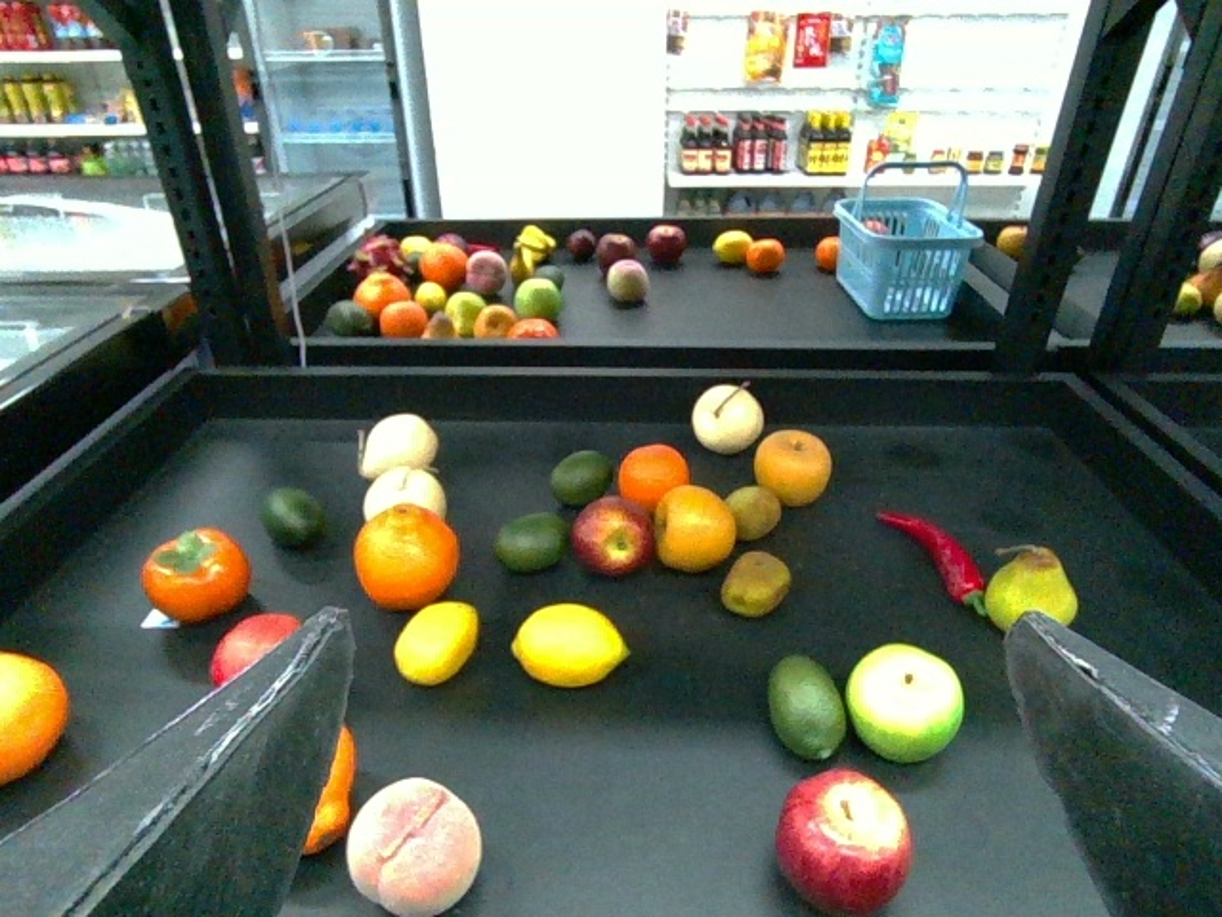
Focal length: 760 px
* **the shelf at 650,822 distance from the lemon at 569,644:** 151 mm
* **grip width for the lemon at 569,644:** 81 mm
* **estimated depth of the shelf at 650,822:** 535 mm
